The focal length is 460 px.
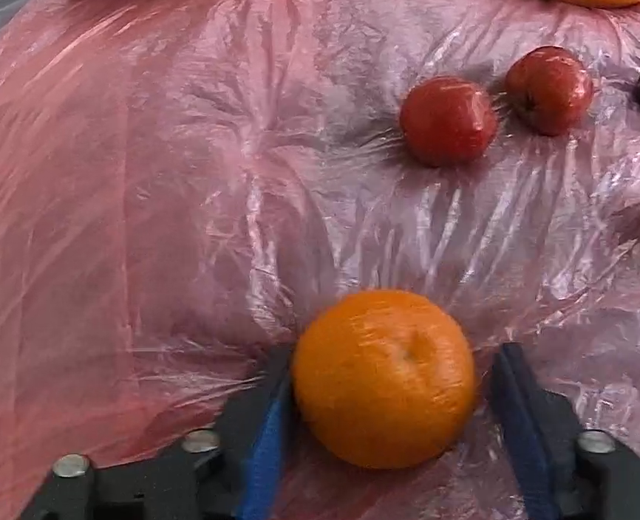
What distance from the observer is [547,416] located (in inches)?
3.18

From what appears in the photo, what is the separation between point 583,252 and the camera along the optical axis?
4.87 inches

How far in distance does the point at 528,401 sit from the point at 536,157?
0.096 meters

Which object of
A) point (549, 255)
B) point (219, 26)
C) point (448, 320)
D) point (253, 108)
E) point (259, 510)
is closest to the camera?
point (259, 510)

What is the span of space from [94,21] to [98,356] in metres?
0.183

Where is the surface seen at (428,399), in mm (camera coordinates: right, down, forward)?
(22, 29, 90)

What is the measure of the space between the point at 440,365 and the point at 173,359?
0.214 ft

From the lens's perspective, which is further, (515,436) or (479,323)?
(479,323)

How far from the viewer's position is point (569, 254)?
0.406 ft

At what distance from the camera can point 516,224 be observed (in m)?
0.132

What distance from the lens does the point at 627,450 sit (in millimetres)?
65

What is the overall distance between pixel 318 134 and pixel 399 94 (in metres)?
0.036

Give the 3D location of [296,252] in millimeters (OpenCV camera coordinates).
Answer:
(-6, -2, 125)

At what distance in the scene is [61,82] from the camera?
0.542 ft

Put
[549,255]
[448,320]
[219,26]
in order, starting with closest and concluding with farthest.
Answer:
[448,320] → [549,255] → [219,26]

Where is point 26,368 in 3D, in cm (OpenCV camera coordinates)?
(-8.8, 3.2, 11.1)

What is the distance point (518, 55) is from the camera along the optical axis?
170mm

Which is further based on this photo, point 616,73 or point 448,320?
point 616,73

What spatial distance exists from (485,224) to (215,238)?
0.264 feet

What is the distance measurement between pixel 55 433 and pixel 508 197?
0.506ft

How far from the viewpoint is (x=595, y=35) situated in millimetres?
181

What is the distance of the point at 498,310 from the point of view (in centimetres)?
11.7

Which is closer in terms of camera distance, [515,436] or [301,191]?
[515,436]
